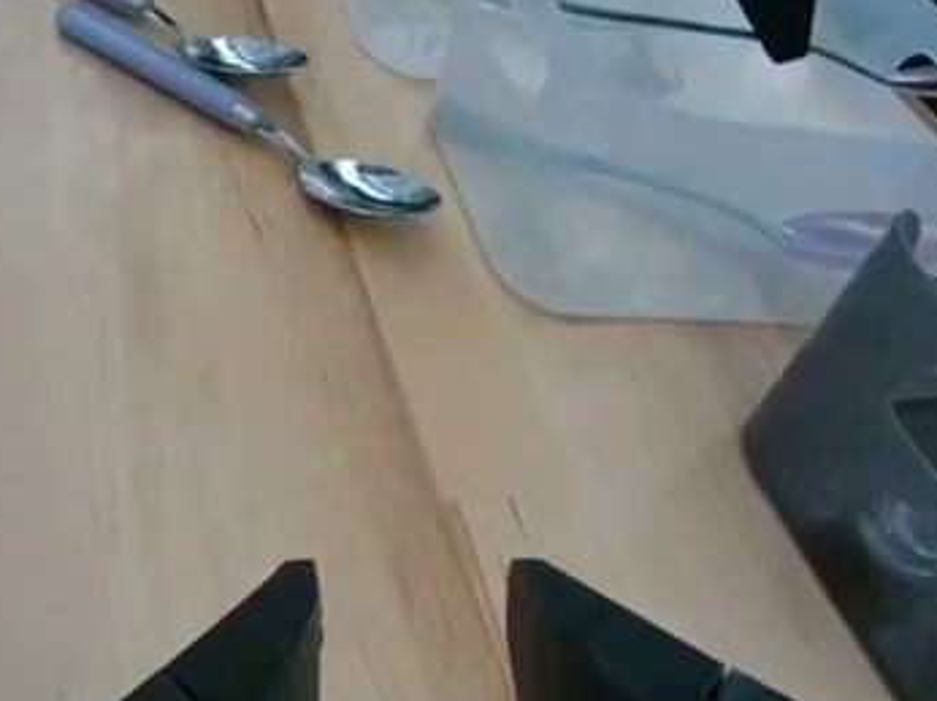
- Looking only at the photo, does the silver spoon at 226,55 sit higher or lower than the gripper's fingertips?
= higher
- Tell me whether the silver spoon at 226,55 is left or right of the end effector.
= left
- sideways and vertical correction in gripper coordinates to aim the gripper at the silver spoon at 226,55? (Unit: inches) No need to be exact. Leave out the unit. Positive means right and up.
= [-2, 3]
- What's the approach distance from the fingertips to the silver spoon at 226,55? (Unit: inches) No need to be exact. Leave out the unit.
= 10
